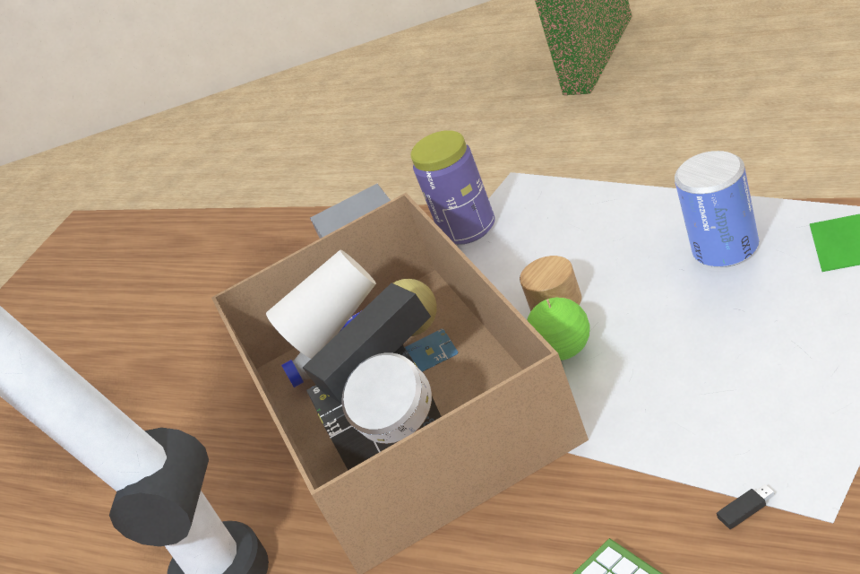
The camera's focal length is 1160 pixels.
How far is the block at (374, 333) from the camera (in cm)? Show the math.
Physical size ≈ 13.7 cm
Edge pixels: (319, 387), (416, 294)
Size in the image = √((416 - 319)² + (387 - 294)²) = 134 px
Depth = focal length · physical size / size in the image = 1160 · 13.7 / 134 = 118.6 cm
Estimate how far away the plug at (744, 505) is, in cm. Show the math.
Physical size ≈ 5.3 cm
Edge pixels: (722, 521), (770, 489)
Size in the image = √((770 - 722)² + (521 - 489)²) = 58 px
Depth = focal length · physical size / size in the image = 1160 · 5.3 / 58 = 106.0 cm
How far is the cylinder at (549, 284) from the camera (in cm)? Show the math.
Physical size ≈ 5.9 cm
Edge pixels: (524, 293), (575, 276)
Size in the image = √((575 - 524)² + (293 - 276)²) = 54 px
Depth = focal length · physical size / size in the image = 1160 · 5.9 / 54 = 126.7 cm
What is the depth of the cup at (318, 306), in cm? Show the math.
Physical size ≈ 11.3 cm
Edge pixels: (285, 338), (361, 266)
Size in the image = √((361 - 285)² + (338 - 266)²) = 105 px
Depth = focal length · physical size / size in the image = 1160 · 11.3 / 105 = 124.8 cm
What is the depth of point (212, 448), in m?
1.32
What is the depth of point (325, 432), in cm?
127.5
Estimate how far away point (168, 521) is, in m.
1.05
